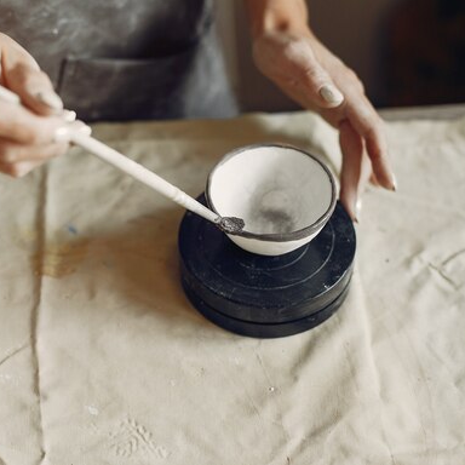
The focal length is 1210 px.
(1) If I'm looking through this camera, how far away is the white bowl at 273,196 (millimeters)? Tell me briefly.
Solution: 865 millimeters, roughly.
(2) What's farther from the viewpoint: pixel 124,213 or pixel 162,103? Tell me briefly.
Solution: pixel 162,103
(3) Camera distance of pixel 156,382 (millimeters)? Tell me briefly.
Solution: About 801 millimeters.
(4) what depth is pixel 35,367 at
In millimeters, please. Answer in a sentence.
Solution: That's 808 millimeters.
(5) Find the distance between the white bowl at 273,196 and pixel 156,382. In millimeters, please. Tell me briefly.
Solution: About 162 millimeters.
